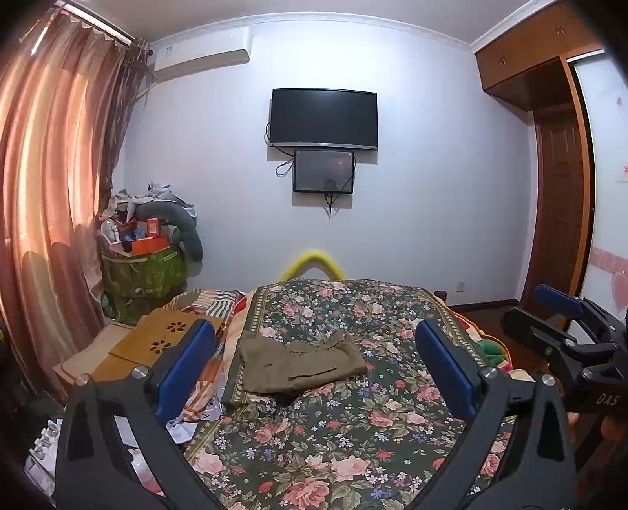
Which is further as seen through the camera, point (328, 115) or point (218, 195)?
point (218, 195)

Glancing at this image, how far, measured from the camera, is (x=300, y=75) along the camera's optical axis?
56.04 inches

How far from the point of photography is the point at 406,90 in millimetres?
1451

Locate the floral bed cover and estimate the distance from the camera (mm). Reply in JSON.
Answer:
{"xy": [334, 439], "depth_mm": 315}

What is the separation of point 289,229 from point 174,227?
0.835 m

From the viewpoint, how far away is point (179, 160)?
155.6 cm

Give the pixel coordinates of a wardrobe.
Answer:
[550, 130]

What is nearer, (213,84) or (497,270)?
(213,84)

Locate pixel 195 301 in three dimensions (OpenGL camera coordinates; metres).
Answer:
(-0.575, -0.230, -1.045)

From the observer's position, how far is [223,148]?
1.552 meters

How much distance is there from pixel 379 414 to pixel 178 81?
237.9cm

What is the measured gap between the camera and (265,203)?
1653mm

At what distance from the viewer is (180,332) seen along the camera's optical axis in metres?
0.736

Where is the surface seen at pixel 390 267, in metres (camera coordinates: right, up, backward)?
(0.574, -0.111, -1.777)

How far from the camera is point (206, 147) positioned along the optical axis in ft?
5.063

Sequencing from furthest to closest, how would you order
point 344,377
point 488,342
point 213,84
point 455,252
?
point 455,252
point 213,84
point 488,342
point 344,377

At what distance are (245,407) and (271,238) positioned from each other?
4.427 ft

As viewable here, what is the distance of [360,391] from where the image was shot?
1.494ft

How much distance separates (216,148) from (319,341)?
4.951 ft
